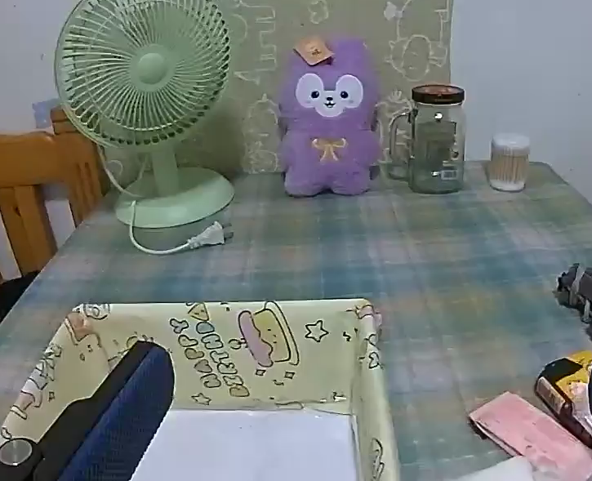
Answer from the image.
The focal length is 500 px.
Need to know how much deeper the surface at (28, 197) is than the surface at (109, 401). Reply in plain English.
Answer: Close to 69.9 cm.
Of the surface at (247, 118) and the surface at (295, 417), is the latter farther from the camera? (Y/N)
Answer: N
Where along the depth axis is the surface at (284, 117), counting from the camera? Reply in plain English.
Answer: Approximately 68.8 cm.
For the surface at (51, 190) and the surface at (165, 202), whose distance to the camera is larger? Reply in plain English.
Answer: My answer is the surface at (51, 190).
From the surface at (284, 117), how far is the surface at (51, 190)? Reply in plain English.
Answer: It's about 44.0 cm.
